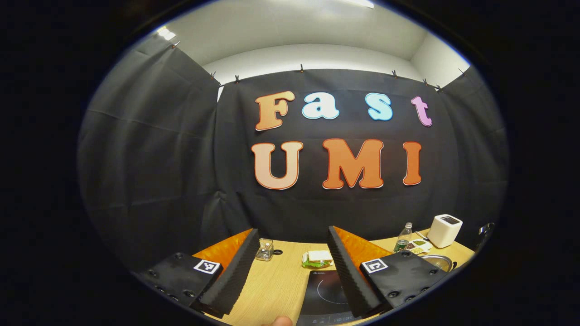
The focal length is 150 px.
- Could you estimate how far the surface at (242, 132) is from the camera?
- 95.6 centimeters.
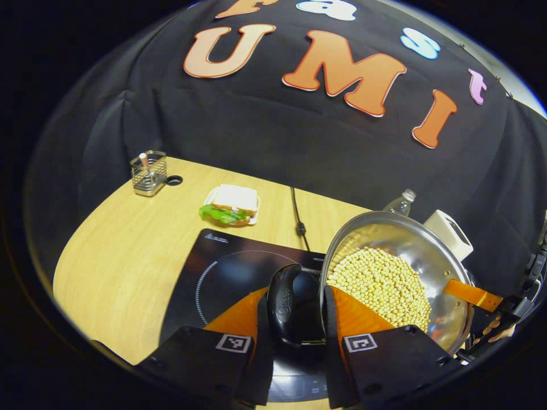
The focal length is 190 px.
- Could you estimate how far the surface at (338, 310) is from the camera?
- 8.5 centimeters.
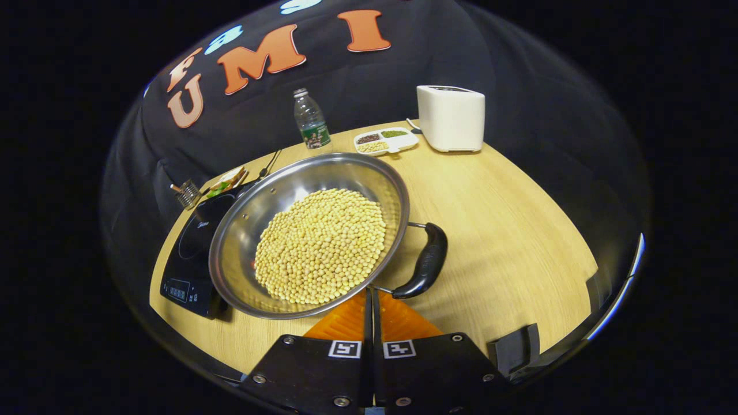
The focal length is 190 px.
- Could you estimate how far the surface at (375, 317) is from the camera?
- 9.6 centimeters.
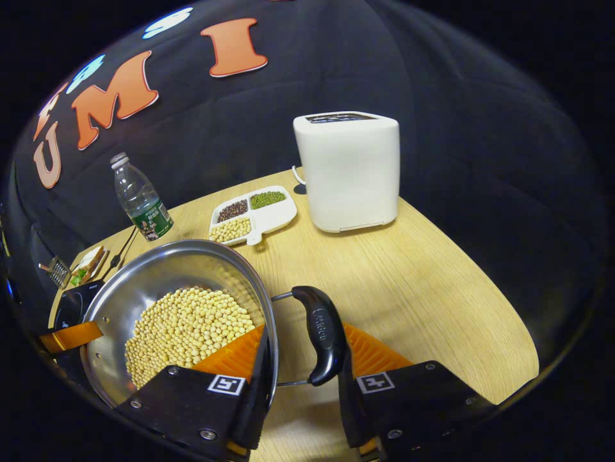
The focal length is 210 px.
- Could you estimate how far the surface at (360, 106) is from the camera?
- 46.7 centimeters.
